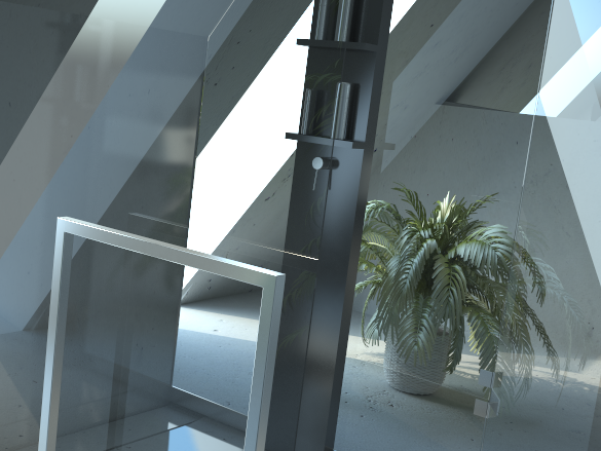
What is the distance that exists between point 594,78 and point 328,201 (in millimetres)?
1017

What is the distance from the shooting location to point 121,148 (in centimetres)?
210

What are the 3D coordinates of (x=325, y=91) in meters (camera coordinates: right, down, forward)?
(0.05, -0.26, 1.78)

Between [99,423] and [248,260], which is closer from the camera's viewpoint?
[248,260]

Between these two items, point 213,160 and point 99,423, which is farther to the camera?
point 99,423

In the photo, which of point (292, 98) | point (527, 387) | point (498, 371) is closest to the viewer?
point (292, 98)

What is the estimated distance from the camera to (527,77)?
2.59 m

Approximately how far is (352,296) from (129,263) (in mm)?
1013

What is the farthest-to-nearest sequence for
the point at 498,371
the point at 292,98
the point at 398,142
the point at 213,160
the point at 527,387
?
the point at 398,142, the point at 498,371, the point at 527,387, the point at 213,160, the point at 292,98

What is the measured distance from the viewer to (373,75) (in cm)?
279

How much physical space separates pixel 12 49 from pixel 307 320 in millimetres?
1108

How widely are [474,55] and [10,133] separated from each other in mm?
1325

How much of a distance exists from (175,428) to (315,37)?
0.92 meters

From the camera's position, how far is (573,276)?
2082mm

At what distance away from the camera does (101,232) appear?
1973 mm

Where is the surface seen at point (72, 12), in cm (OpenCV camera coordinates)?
(-55, -52, 218)

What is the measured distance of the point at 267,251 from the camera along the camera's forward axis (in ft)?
6.15

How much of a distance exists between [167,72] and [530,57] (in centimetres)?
110

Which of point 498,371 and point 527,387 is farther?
point 498,371

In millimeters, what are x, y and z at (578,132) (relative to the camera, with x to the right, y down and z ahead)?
(645, -217, 2173)

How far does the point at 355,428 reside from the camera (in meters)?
2.96

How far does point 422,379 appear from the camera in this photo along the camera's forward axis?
9.25ft

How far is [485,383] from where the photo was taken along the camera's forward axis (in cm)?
270
